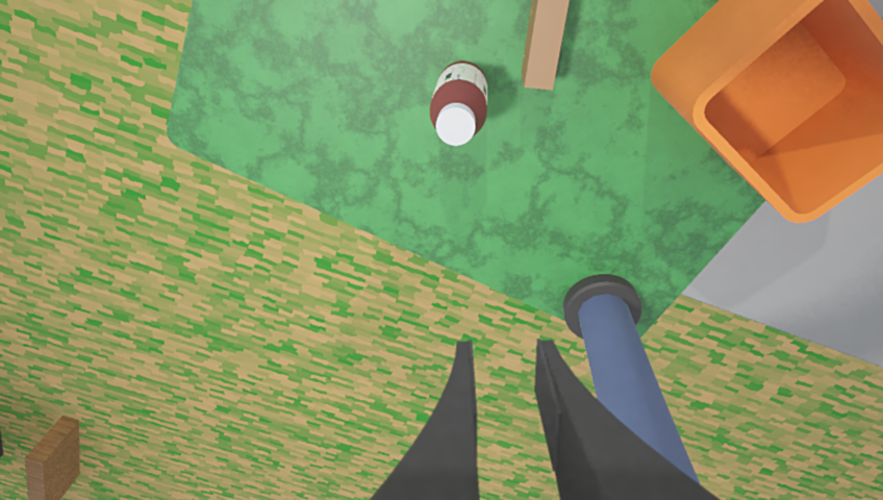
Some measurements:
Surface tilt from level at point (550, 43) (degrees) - 0°
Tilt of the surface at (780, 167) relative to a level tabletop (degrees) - 90°
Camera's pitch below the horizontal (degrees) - 59°
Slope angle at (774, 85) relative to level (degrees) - 0°
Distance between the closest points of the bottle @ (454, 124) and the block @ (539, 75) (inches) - 1.3 in
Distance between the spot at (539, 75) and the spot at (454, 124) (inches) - 4.0 in
